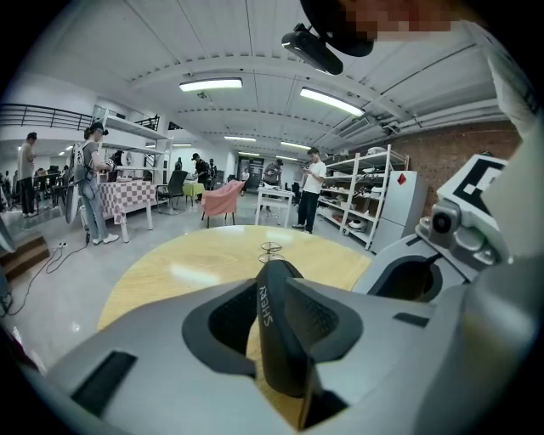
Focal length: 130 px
Camera-to-spot at pixel (344, 204) range?
[1] 6.5 m
[2] 3.1 m
[3] 13.5 m
2
Camera-to-spot at pixel (198, 210) range?
[1] 6.1 m
[2] 3.2 m
2
Camera-to-spot at pixel (291, 110) range?
[1] 1.3 m
[2] 4.1 m
[3] 2.8 m
[4] 1.9 m
3
